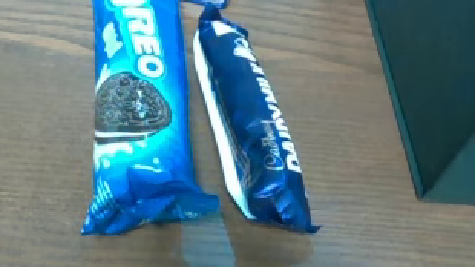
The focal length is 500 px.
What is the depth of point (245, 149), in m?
0.24
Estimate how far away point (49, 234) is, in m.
0.23
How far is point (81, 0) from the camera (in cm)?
32.2
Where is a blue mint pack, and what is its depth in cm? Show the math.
Position in the image: (256, 148)
Edges: (214, 132), (282, 113)
Apparent size = sqrt((282 - 214)^2 + (132 - 113)^2) = 71 px
True size ≈ 3.6 cm
Distance from the camera = focal length * true size / apparent size = 500 * 3.6 / 71 = 25.4 cm
